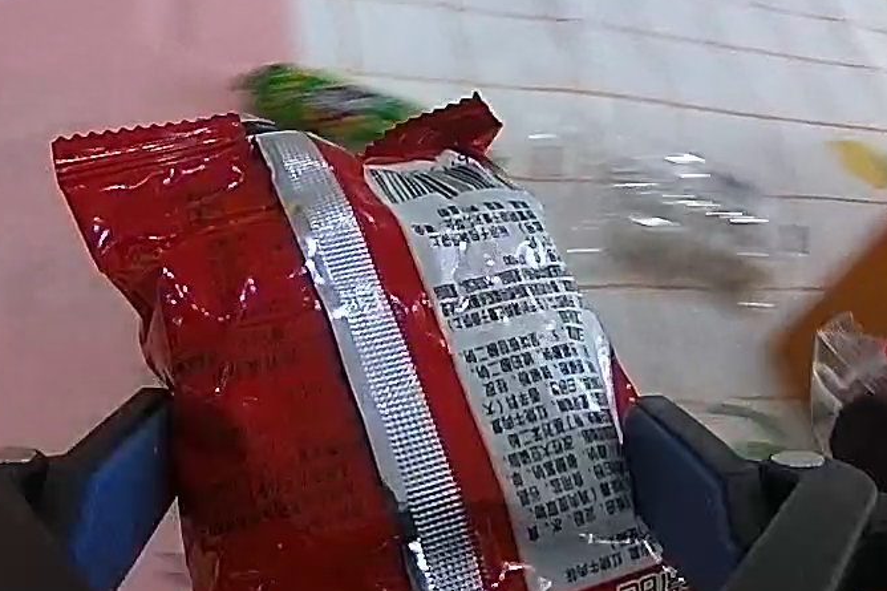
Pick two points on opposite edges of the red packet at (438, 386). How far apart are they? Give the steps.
True size ≈ 6.5 cm
Endpoints: (174, 468), (603, 335)
Size in pixels = sqrt((603 - 174)^2 + (468 - 335)^2) = 449 px
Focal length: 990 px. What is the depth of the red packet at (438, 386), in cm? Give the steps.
Depth = focal length * true size / size in pixels = 990 * 6.5 / 449 = 14.3 cm
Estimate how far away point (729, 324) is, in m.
0.371
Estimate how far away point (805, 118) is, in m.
0.472
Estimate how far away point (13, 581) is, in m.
0.074
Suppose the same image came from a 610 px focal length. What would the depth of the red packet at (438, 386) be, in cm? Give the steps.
Depth = focal length * true size / size in pixels = 610 * 6.5 / 449 = 8.8 cm
